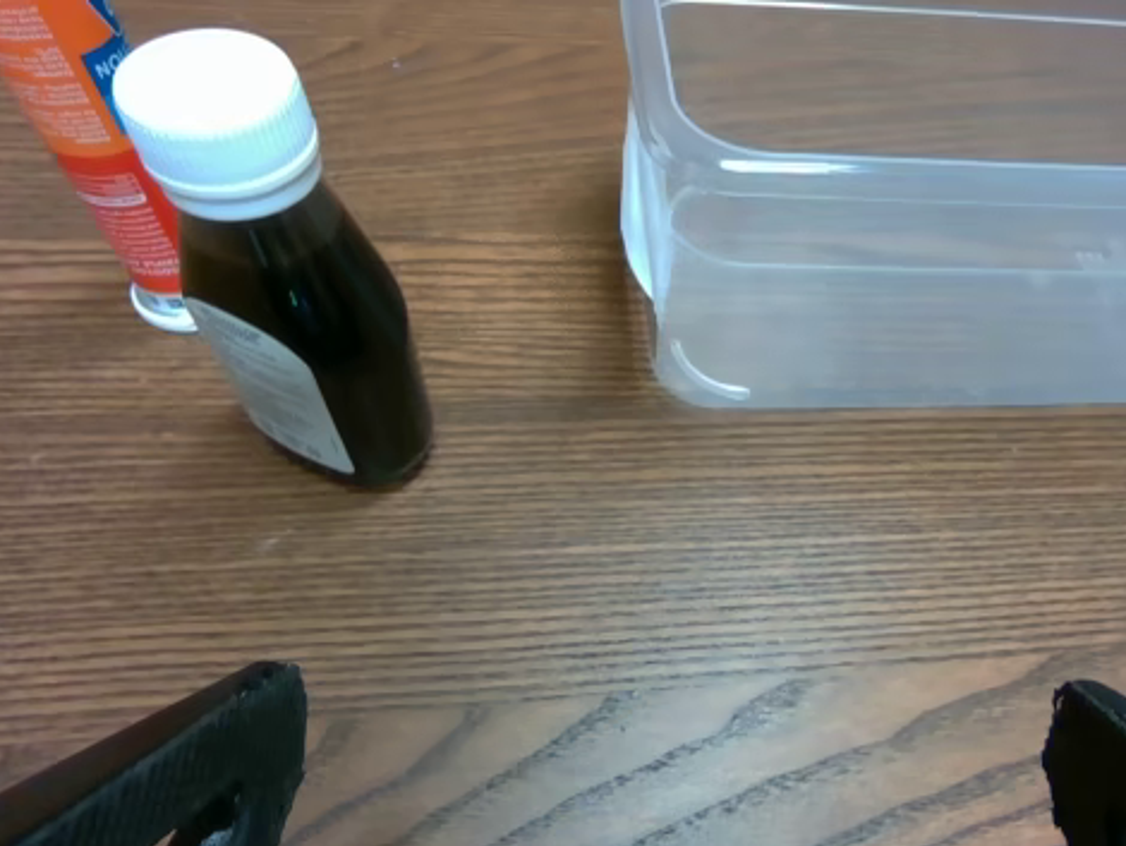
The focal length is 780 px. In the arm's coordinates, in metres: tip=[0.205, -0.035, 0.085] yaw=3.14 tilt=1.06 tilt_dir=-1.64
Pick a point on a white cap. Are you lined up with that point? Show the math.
White cap: at (209, 99)
Spot straight below the gripper: (618, 824)
Offset right in the picture: about -0.079 m
Offset up in the picture: about 0.092 m
Picture right, in the arm's axes = (cos(yaw), sin(yaw)) = (cos(3.14), sin(3.14)) = (-1.000, 0.002)
Picture up, in the arm's axes = (-sin(yaw), cos(yaw)) = (-0.002, -1.000)
Move = offset right * picture right + offset up * picture up = -0.079 * (-1.000, 0.002) + 0.092 * (-0.002, -1.000) = (0.079, -0.092) m
Target = tip + move = (0.205, -0.035) + (0.079, -0.092) = (0.284, -0.127) m
Distance to move = sqrt(0.079^2 + (-0.092)^2) = 0.121 m
Lined up (within 0.02 m)? 0.121 >= 0.02, so no
